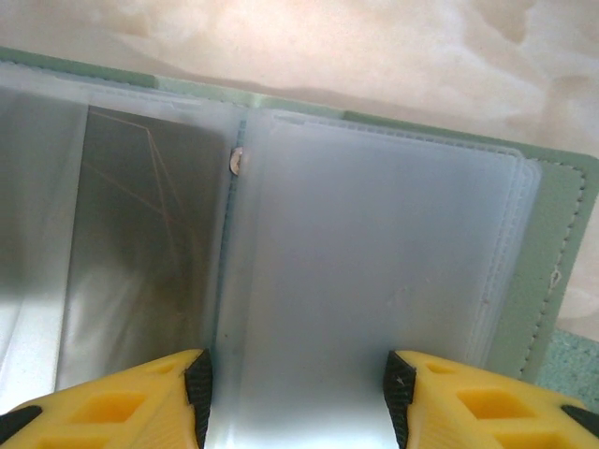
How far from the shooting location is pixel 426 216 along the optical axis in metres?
0.086

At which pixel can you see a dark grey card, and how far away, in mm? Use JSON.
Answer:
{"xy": [141, 243], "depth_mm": 89}

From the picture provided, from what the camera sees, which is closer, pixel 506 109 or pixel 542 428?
pixel 542 428

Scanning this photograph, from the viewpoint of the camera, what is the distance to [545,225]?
0.089 metres

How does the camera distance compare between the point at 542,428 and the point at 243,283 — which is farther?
the point at 243,283

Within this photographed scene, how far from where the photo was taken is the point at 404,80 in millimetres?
85

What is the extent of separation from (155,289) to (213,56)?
57 millimetres

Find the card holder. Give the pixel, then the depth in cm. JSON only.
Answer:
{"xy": [552, 243], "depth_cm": 9.0}

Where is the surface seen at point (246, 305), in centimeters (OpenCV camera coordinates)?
(-1.3, 1.8, 8.8)

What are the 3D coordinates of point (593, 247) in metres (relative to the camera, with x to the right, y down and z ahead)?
(0.072, 0.005, 0.089)

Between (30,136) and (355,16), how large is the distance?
8.1cm

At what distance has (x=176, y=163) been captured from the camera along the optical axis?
0.282ft

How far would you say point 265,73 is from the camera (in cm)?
8.6

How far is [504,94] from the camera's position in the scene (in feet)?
0.277

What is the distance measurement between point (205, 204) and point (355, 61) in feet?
0.158

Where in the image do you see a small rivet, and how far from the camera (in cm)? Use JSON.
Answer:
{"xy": [236, 162], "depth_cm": 8.5}

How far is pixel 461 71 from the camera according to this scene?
8.4 cm

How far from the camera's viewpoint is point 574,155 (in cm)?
8.6

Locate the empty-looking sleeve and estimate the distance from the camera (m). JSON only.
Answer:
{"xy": [374, 263], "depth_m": 0.087}

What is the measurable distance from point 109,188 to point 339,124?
0.183 feet

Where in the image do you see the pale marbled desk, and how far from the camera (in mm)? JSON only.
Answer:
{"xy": [374, 48], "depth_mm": 84}

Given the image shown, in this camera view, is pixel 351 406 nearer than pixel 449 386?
No
